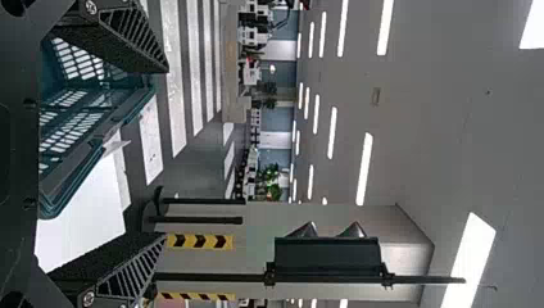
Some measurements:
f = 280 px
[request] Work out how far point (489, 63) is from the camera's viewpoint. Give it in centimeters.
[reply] That's 200.4 centimeters.
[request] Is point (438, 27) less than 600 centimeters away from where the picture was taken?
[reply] Yes
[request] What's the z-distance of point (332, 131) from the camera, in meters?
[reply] It's about 6.602 meters away.
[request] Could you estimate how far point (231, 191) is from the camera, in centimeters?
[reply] I'd say 886.0 centimeters.
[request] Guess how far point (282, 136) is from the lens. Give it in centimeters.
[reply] That's 1440.1 centimeters.
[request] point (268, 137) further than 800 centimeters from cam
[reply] Yes
